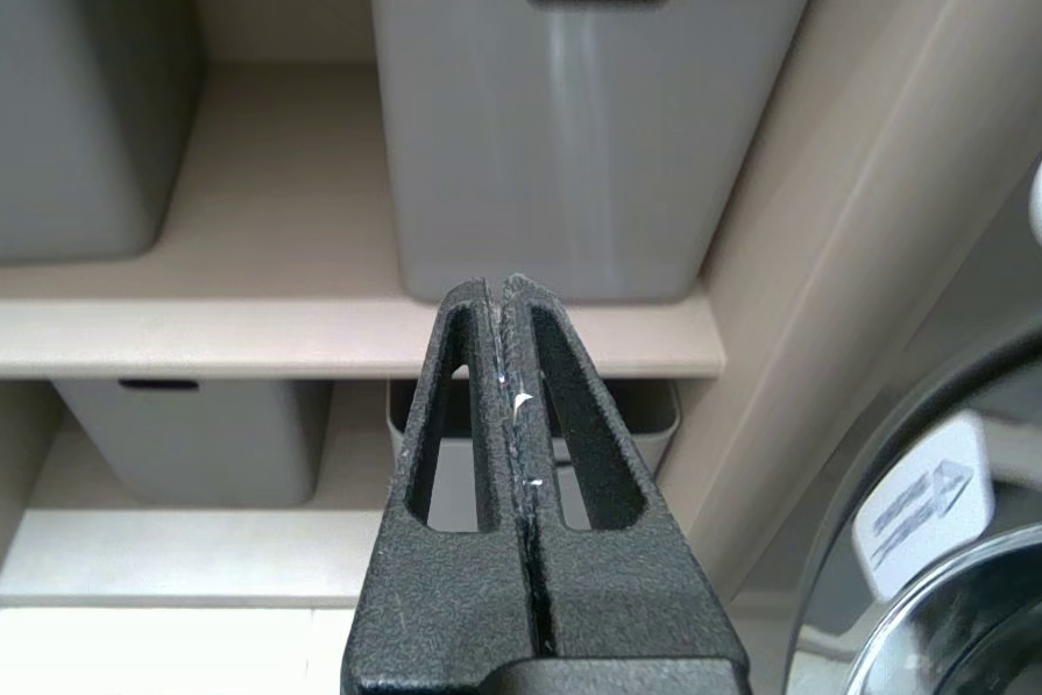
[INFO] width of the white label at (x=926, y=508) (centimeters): 4.5
